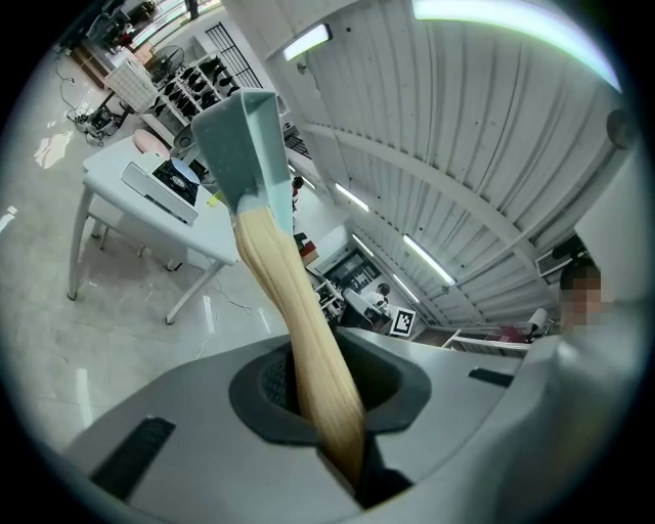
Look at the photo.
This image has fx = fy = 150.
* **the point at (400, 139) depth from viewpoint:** 172.5 cm
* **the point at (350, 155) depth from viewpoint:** 306.5 cm
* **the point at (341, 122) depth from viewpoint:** 239.0 cm
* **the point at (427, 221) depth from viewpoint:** 251.6 cm
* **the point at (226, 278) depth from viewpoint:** 171.5 cm
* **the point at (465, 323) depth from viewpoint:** 318.1 cm
